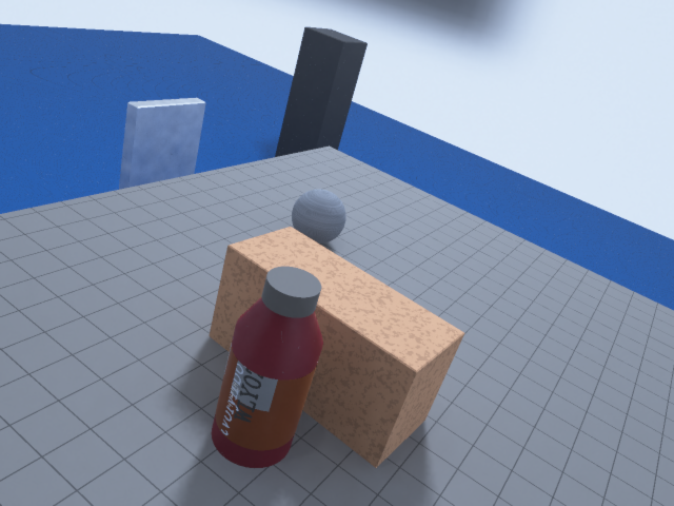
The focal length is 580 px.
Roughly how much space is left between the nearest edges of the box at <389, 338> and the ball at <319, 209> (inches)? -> 5
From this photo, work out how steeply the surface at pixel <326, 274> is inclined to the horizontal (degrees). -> 0
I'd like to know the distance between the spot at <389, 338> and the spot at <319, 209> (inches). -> 10
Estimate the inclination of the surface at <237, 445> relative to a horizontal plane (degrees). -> 89
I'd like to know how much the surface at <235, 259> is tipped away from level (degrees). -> 90
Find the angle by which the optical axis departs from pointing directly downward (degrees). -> 63
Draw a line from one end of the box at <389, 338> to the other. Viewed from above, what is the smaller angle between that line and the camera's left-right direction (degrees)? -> 37
